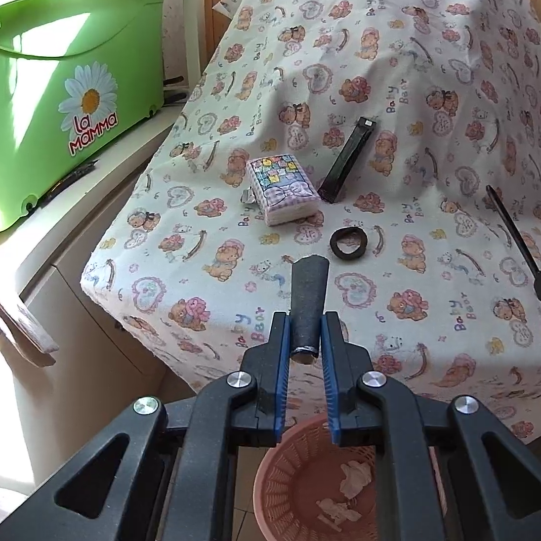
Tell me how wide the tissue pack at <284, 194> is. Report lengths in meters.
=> I'd put it at 0.056 meters.
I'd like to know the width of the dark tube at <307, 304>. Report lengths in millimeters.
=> I'd put it at 14 millimeters.
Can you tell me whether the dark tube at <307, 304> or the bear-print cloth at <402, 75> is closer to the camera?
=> The dark tube is closest.
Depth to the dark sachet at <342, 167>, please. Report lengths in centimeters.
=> That's 31.4 centimeters.
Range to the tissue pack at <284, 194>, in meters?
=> Maybe 0.278 meters.
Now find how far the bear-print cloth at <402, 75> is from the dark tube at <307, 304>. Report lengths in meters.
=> Close to 0.277 meters.
